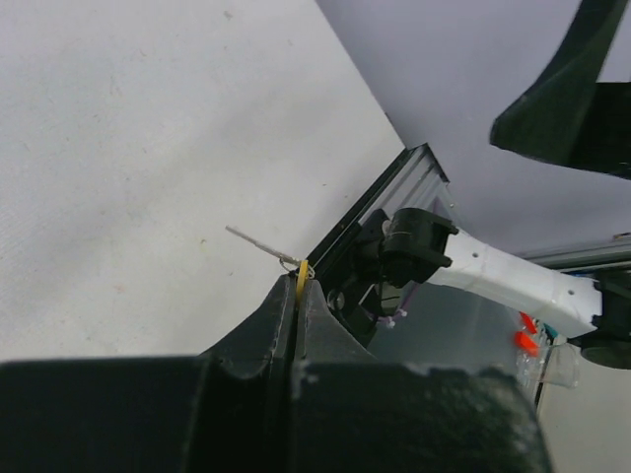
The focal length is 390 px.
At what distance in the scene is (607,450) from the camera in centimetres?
194.1

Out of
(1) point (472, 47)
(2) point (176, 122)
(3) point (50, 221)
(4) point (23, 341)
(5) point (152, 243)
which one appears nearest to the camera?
(4) point (23, 341)

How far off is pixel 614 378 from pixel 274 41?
263.3 cm

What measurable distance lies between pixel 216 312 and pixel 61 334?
0.487 ft

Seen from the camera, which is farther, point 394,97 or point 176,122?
point 394,97

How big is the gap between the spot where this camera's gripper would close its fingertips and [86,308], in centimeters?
29.8

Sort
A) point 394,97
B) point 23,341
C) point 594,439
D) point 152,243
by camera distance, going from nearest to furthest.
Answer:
point 23,341, point 152,243, point 394,97, point 594,439

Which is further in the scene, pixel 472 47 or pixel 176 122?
pixel 472 47

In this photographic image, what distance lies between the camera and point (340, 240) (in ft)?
1.860

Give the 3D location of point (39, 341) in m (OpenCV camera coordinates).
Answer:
(-0.238, 0.087, 0.333)

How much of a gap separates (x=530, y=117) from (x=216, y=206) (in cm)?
34.7

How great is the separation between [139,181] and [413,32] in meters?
0.489

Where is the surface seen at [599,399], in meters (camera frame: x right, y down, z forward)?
(1.602, 0.887, 2.141)

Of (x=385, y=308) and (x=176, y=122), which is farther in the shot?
(x=385, y=308)

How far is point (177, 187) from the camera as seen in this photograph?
0.433 meters

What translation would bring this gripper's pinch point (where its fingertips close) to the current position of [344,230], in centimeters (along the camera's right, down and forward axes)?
(5.1, -3.3, 42.9)

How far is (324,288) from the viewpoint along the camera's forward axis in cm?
52.7

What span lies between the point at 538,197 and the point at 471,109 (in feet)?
0.642

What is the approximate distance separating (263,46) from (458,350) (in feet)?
1.976

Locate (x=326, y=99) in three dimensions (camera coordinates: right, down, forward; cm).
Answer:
(2.1, -22.1, 60.4)

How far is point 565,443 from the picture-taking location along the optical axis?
2073 mm

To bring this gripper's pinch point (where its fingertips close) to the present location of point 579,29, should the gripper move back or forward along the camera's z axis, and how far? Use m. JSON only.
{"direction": "forward", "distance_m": 0.061}

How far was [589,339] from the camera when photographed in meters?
0.449

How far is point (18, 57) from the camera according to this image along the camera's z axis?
36.0 centimetres

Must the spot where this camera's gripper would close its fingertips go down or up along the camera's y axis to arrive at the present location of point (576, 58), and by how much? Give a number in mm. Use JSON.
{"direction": "up", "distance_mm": 111}

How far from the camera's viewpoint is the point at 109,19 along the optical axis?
419 mm

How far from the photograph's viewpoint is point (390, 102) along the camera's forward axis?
0.721 m
